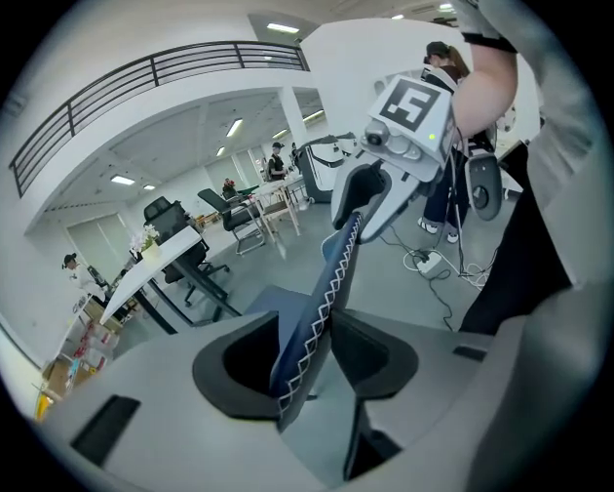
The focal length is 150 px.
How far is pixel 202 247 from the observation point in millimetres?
1404

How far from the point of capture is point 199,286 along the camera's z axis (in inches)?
30.09

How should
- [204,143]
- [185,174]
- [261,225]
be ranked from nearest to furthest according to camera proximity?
[261,225], [204,143], [185,174]

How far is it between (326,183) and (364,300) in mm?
1962

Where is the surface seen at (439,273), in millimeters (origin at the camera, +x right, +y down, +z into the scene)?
(988, 214, 884)

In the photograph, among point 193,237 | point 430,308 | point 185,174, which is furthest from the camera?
point 185,174

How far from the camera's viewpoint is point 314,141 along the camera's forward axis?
6.582ft

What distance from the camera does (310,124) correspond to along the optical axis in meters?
4.99

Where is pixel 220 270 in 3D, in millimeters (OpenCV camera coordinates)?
(-1173, 346, 1817)

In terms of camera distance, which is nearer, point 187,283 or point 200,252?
point 200,252

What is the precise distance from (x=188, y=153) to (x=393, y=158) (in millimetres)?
6063

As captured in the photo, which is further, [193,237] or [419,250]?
[419,250]

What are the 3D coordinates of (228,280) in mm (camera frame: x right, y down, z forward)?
(-920, 413, 1583)

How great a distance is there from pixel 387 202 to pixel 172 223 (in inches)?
80.37

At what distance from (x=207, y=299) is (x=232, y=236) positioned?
1.60 meters

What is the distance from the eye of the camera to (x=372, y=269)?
1.15 m

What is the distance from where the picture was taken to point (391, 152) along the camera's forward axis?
0.14 m

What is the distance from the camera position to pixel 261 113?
3.31 meters

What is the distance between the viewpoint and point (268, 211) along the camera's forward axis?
73.92 inches

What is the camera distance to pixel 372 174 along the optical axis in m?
0.17

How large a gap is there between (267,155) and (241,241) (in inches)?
173.10

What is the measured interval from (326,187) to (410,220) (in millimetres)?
1421
